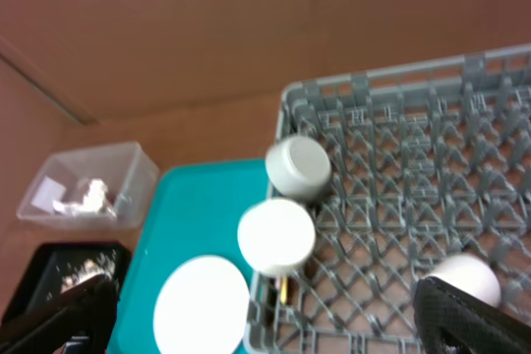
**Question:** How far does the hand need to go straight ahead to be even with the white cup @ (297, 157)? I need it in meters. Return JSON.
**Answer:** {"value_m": 0.419}

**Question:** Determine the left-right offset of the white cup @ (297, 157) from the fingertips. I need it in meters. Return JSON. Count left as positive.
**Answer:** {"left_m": -0.051}

